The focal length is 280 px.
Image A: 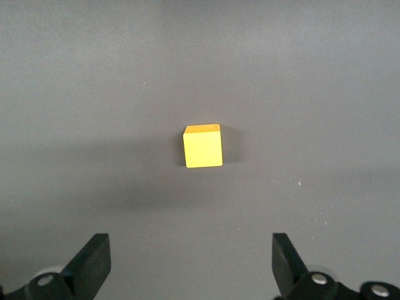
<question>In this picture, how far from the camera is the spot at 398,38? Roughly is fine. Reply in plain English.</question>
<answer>Around 38 cm.</answer>
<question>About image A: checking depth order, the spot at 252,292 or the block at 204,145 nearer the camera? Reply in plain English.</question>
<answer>The nearer one is the block at 204,145.</answer>
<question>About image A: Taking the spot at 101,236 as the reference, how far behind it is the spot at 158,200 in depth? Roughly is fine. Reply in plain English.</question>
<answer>By about 31 cm.</answer>
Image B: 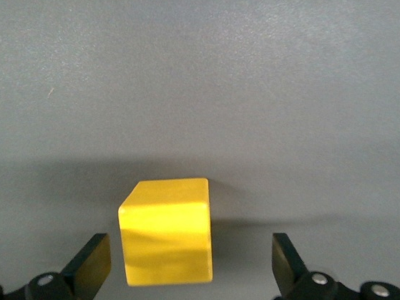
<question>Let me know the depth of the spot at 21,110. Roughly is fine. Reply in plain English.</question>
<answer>The camera is 19 cm from the spot at 21,110.</answer>
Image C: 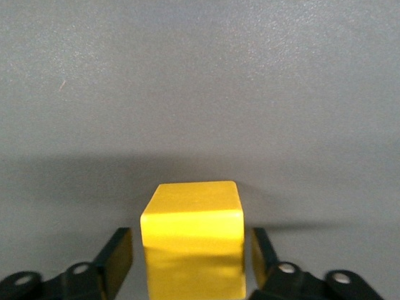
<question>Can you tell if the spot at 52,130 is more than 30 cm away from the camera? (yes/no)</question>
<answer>no</answer>
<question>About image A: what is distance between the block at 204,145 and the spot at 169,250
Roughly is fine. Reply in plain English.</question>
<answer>22 cm or so.</answer>
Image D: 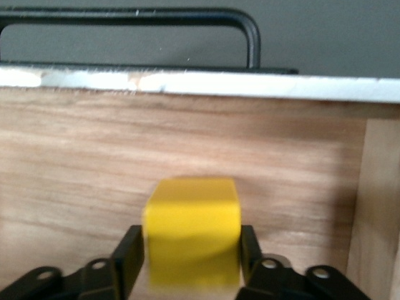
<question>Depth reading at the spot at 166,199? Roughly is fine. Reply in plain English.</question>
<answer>Somewhere near 15 cm.</answer>
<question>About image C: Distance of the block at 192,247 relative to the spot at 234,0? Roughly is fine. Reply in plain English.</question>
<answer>About 14 cm apart.</answer>
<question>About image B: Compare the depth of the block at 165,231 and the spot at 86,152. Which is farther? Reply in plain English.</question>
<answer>The farther one is the spot at 86,152.</answer>
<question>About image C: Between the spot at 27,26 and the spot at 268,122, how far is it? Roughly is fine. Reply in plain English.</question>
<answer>About 16 cm apart.</answer>
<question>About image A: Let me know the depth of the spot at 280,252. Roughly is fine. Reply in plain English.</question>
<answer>The spot at 280,252 sits about 13 cm away.</answer>
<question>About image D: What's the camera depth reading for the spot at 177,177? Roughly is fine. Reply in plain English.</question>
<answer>Roughly 19 cm from the viewpoint.</answer>
